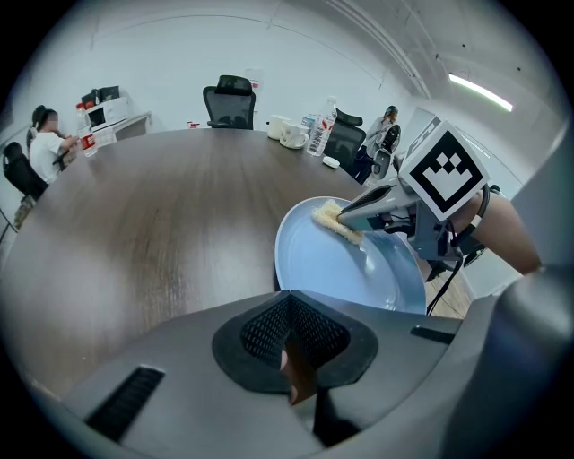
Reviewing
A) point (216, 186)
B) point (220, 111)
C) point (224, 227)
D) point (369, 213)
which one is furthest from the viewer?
point (220, 111)

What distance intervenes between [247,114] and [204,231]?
5.246 ft

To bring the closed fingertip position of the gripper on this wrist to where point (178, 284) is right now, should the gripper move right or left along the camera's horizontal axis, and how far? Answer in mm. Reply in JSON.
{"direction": "left", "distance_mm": 129}

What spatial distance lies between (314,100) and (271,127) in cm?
256.2

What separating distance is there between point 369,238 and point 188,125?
2.65 m

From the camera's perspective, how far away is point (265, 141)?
49.0cm

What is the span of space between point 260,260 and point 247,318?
0.10 metres

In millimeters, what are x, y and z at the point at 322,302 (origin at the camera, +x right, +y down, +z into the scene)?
(23, 52, 85)

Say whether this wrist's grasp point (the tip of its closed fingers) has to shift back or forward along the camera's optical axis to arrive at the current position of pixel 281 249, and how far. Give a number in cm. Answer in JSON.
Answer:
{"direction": "forward", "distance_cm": 4.2}

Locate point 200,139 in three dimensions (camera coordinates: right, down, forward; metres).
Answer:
(-0.314, -0.311, 0.384)

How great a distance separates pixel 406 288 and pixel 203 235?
1.054ft

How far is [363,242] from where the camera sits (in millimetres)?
229

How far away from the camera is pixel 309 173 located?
37.5 centimetres

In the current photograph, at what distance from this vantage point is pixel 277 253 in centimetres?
13.7

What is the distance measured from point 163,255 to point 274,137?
57.9 cm

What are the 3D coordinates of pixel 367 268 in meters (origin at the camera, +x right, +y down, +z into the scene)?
(0.125, 0.067, 0.195)

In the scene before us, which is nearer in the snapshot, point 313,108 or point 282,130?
point 282,130

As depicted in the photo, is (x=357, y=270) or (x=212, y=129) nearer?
(x=357, y=270)

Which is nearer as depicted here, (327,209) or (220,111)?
(327,209)

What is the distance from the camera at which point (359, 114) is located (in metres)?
2.30

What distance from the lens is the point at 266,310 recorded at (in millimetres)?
76

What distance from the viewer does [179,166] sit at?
25.4cm

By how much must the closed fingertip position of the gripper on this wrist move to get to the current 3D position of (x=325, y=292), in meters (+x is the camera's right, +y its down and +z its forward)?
(0.037, 0.028, 0.045)

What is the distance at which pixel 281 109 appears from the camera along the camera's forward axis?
195.9cm

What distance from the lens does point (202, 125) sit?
165.2 centimetres

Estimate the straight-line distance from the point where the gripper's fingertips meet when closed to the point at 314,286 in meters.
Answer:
0.06

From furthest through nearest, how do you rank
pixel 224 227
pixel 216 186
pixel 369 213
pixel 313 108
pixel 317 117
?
pixel 313 108 > pixel 317 117 > pixel 216 186 > pixel 224 227 > pixel 369 213
